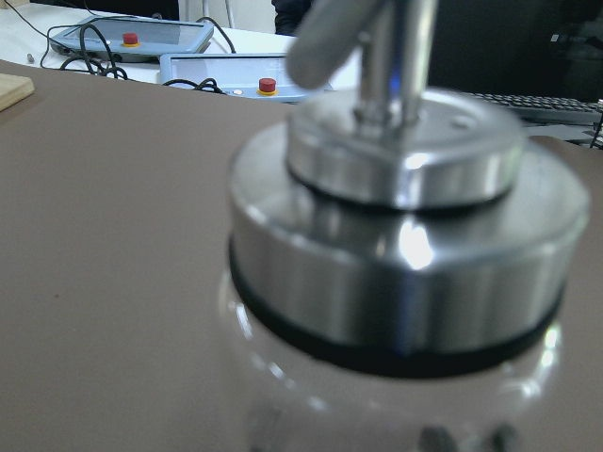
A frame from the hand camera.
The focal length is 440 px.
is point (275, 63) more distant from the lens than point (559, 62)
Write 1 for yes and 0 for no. 1
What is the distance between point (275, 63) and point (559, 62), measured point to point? 51.4 cm
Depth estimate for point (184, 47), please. 89.5 cm
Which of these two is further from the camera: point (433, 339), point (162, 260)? point (162, 260)
